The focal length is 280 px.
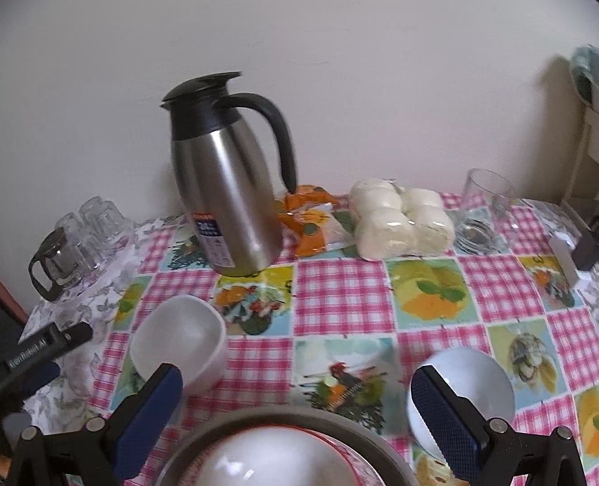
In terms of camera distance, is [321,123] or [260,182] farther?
[321,123]

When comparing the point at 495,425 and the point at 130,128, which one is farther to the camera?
the point at 130,128

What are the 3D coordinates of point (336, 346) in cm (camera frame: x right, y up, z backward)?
(4.3, -11.7, -29.7)

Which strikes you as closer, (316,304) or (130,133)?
(316,304)

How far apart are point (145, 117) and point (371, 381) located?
570mm

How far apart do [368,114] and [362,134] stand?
0.136 ft

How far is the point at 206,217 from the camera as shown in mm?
331

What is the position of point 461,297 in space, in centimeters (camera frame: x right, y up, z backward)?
(21.8, -6.5, -32.0)

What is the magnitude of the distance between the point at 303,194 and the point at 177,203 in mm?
286

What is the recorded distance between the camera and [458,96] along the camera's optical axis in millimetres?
398

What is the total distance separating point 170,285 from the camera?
0.403m

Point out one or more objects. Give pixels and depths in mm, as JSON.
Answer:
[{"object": "metal basin", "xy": [397, 458], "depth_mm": 153}, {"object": "round white bowl", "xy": [476, 379], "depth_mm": 212}]

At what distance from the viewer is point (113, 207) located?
484mm

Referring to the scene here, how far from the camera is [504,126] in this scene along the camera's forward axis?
0.415m

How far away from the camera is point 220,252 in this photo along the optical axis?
1.215 feet

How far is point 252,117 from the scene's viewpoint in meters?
0.446

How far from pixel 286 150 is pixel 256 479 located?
310mm

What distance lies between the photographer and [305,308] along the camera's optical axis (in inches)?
13.47
